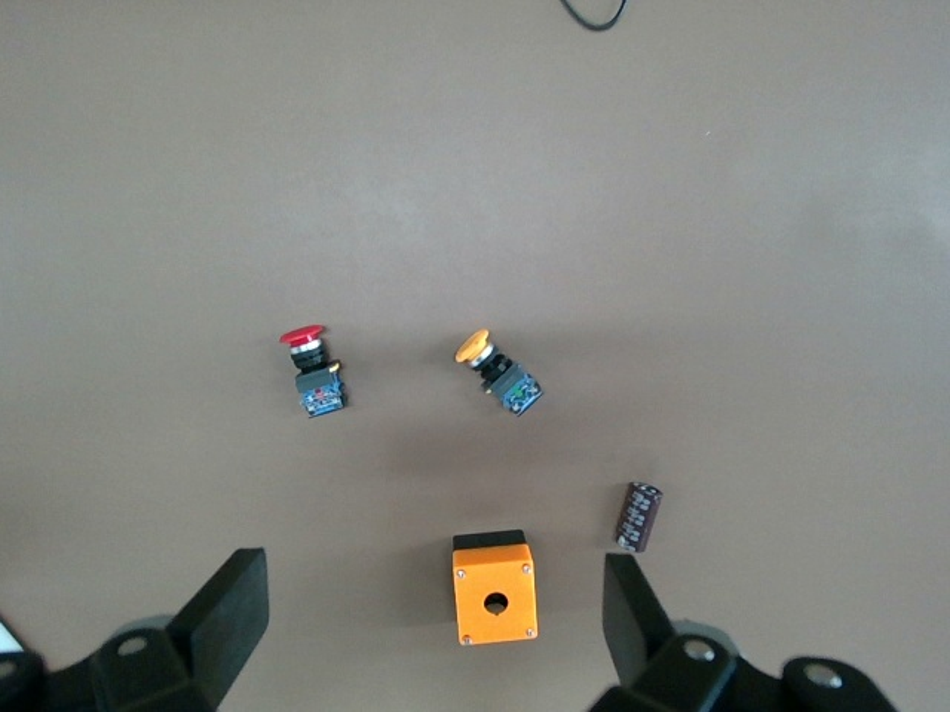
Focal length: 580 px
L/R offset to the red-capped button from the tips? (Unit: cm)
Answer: left 13.8
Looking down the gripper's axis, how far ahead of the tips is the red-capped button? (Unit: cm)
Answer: 34.9
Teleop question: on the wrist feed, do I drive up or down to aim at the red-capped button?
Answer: up
